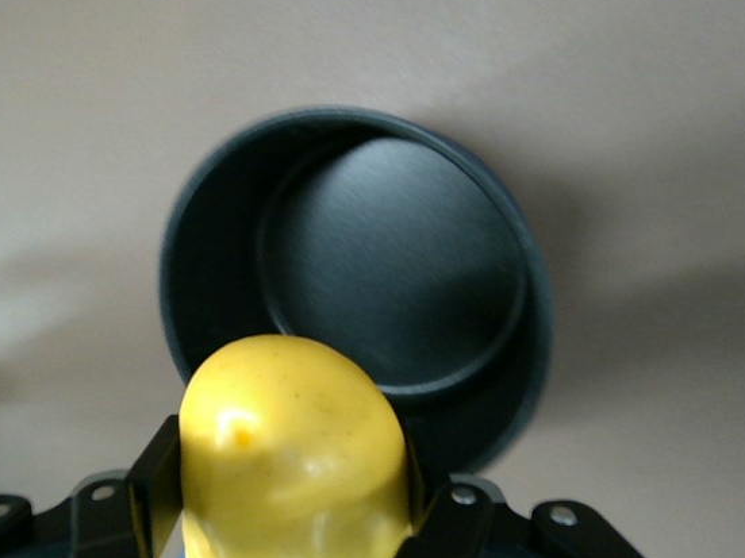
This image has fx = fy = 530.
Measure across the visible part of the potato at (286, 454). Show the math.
True size ~ 6.0 cm
Endpoints: (181, 454), (407, 454)
Apparent size = 407 - 181 = 226 px
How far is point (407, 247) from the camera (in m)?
0.274
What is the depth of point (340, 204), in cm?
28.2
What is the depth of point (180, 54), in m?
0.309
